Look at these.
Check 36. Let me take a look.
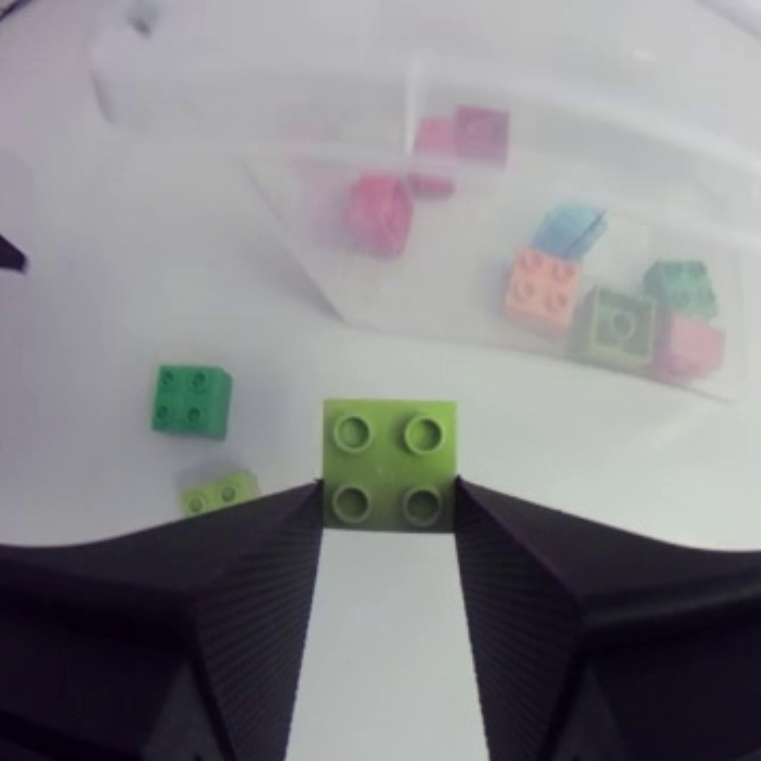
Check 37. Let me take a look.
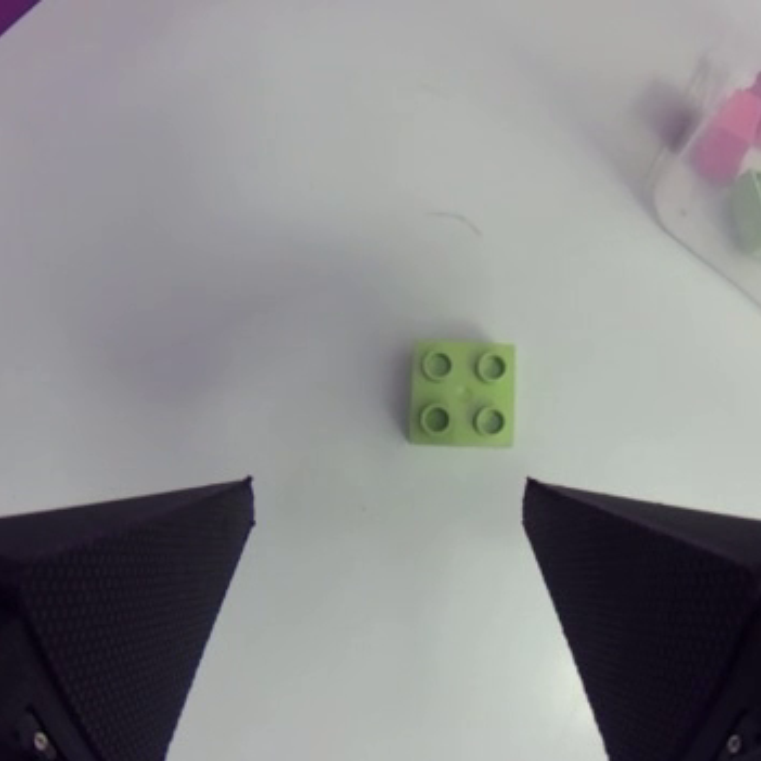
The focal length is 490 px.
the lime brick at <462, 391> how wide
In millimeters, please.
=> 31 millimeters
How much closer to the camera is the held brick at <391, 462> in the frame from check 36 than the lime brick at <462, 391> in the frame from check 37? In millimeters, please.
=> 40 millimeters
